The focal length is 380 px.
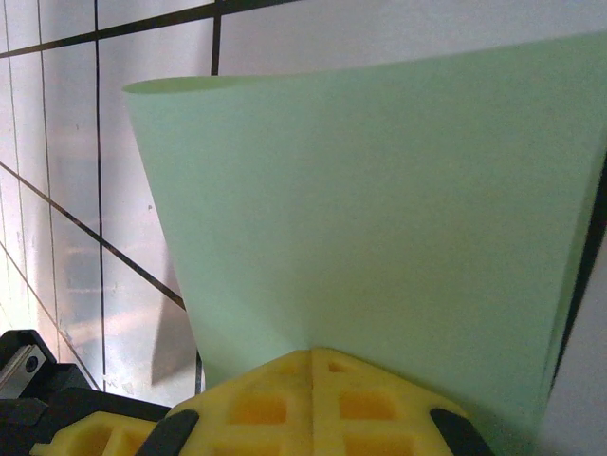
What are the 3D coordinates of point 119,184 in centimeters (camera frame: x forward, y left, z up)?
(17.3, 8.6, 2.2)

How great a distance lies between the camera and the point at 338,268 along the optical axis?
0.083 metres

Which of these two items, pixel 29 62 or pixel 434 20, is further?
pixel 29 62

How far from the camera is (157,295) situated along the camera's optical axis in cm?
15.7

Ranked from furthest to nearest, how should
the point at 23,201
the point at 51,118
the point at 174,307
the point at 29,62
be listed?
the point at 23,201, the point at 29,62, the point at 51,118, the point at 174,307

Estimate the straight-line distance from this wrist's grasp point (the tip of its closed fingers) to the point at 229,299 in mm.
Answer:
36

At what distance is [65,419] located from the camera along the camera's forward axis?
11.5 centimetres

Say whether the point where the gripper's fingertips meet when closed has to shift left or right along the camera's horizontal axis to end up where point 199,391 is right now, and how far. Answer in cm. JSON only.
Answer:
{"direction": "left", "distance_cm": 4.2}

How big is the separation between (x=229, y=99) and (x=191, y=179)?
31 mm

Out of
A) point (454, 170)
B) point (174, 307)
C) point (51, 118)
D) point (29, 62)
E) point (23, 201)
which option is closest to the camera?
point (454, 170)

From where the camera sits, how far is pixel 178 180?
12.1cm

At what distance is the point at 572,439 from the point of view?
5.9cm

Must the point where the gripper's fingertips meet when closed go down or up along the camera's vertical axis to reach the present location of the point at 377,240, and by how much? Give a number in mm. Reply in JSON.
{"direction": "up", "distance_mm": 33}

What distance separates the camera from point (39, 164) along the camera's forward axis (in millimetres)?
273

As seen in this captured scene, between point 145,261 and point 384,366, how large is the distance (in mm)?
119

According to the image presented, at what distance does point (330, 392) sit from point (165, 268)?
0.333ft

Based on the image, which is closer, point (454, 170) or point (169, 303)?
point (454, 170)

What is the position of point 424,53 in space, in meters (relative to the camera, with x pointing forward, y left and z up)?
(0.068, -0.022, 0.033)

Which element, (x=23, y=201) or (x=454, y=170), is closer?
(x=454, y=170)

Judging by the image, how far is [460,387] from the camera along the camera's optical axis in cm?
7.0

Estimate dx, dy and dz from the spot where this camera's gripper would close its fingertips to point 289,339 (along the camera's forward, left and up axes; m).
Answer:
(0.008, 0.006, 0.006)

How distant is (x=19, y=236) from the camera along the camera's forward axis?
1.159 feet

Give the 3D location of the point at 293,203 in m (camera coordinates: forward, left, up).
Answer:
(0.087, 0.002, 0.007)

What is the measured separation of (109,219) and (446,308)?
0.171 metres

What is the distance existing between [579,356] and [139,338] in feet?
0.565

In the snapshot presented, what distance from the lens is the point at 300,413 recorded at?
0.063 meters

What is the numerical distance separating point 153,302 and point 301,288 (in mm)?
96
